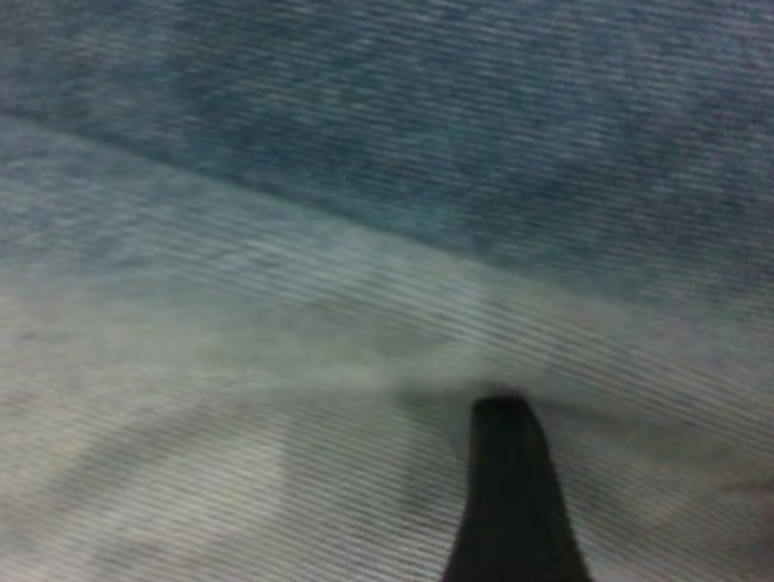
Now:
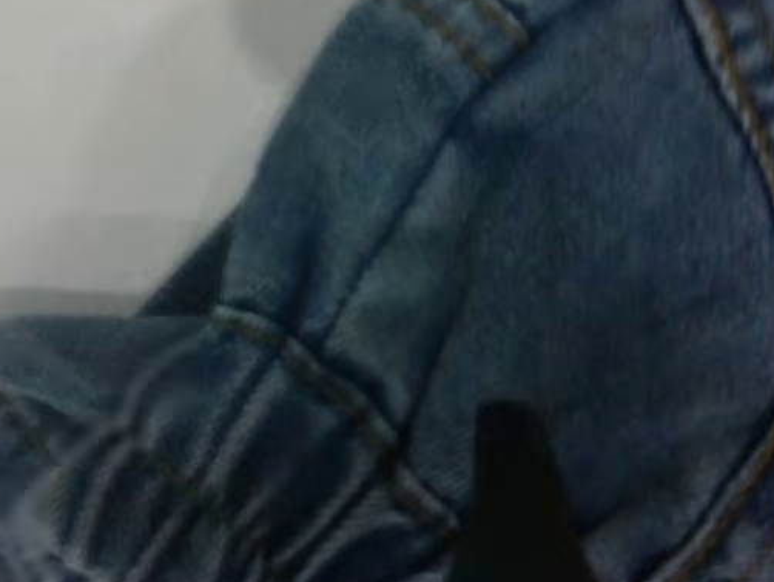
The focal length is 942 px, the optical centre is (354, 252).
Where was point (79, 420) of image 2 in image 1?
out of view
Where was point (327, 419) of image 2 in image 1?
out of view
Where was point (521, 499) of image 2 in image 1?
on the gripper
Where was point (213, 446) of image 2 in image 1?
out of view
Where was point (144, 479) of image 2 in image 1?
out of view
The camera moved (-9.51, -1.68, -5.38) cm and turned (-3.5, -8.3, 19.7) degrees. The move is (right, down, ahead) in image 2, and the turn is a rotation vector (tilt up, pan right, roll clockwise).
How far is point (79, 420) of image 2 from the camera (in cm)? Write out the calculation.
In image 1: out of view, so can't triangulate
Depth by eye ≈ 16.7 cm
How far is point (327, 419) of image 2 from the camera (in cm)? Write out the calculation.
In image 1: out of view, so can't triangulate
Depth by eye ≈ 16.9 cm
